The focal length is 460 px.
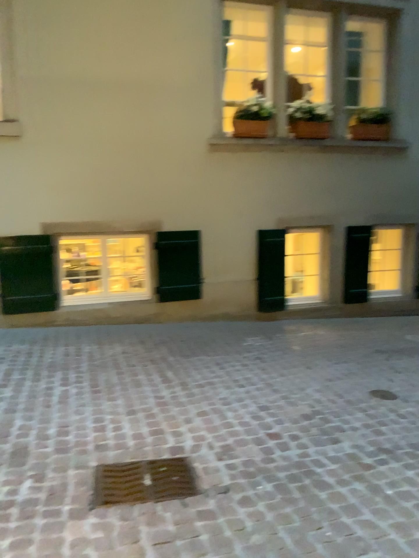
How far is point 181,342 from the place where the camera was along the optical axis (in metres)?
4.57

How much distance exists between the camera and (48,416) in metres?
2.89

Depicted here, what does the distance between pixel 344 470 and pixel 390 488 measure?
229mm

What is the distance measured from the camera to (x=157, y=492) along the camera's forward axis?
2158 millimetres

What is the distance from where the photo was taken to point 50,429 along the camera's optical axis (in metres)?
2.73

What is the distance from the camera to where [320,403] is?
321cm

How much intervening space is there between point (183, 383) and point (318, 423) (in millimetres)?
1077

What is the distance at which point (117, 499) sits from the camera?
210 cm

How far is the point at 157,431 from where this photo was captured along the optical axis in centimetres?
277

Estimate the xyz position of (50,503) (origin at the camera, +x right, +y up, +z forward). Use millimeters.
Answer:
(-700, -1021, 2041)

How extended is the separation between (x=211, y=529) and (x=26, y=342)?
10.0ft

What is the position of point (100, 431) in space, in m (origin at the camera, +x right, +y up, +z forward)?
(-0.64, -0.94, 2.73)

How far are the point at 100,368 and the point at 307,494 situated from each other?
6.94 ft

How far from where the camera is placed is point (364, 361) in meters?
4.13

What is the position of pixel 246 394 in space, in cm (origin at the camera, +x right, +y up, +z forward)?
(27, -88, 334)

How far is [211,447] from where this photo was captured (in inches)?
103
